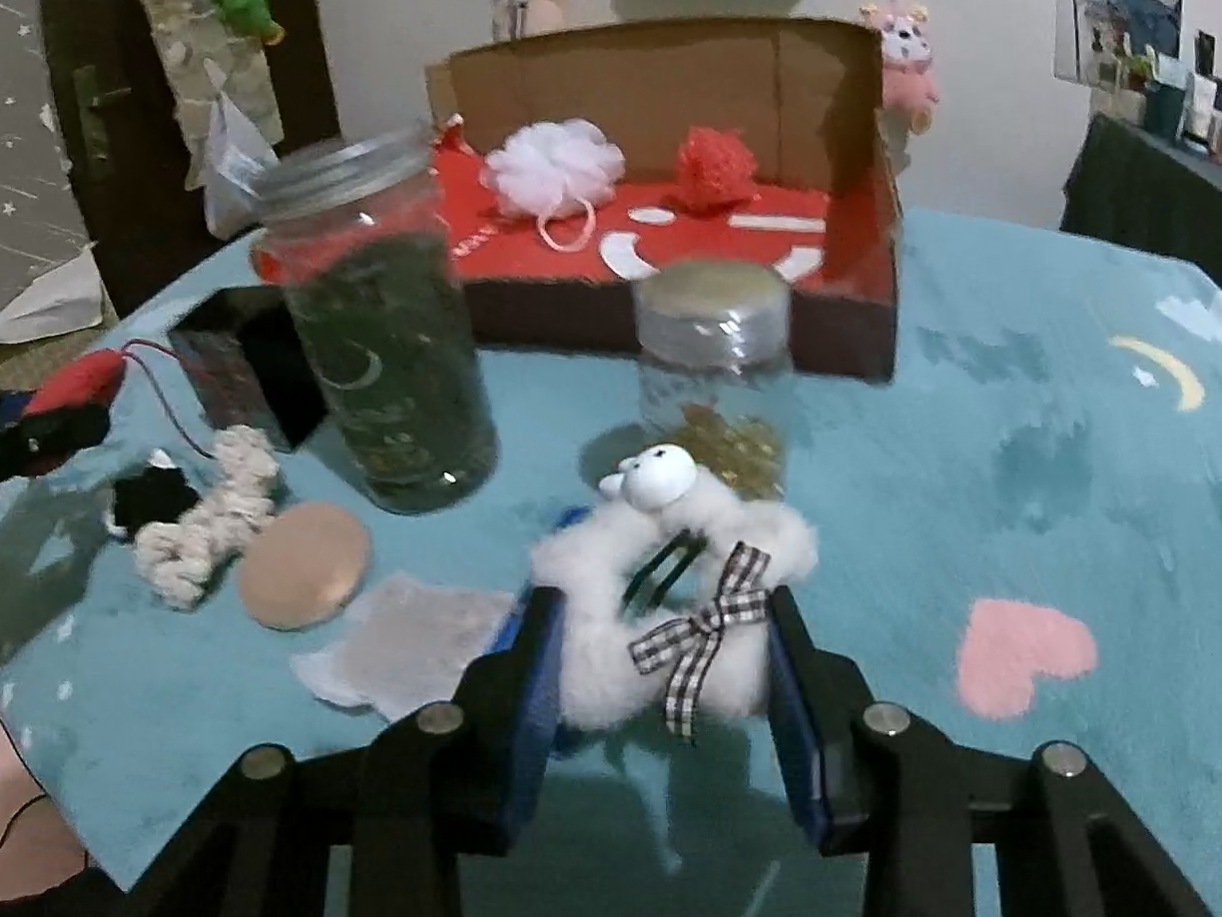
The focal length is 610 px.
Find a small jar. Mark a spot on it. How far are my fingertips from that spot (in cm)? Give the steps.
Where the fingertips would meet: pixel (664, 618), depth: about 12.9 cm
Small jar: pixel (710, 322), depth: about 14.3 cm
Ahead = object depth - fingertip depth = 14.3 - 12.9 = 1.4 cm
Right of the fingertips: about 1.1 cm
Down from the fingertips: about -6.7 cm
Distance = sqrt(ahead^2 + right^2 + down^2) = sqrt(1.4^2 + 1.1^2 + (-6.7)^2) = 6.9 cm
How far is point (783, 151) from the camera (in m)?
0.421
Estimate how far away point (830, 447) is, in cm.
21.9
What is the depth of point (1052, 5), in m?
0.756
